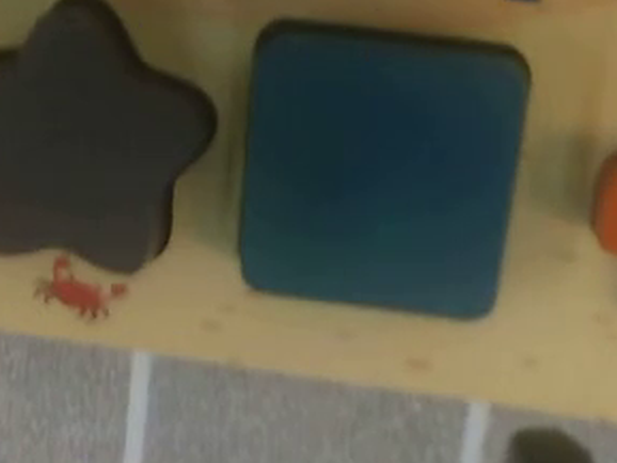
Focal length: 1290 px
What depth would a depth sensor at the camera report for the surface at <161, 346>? roughly 0.189 meters
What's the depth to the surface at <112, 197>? roughly 0.175 meters
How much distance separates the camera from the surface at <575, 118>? roughly 0.170 meters
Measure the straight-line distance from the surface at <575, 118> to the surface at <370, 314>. roughly 0.039 meters
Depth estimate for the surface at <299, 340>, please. roughly 0.185 meters
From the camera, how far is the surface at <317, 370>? roughly 0.186 meters
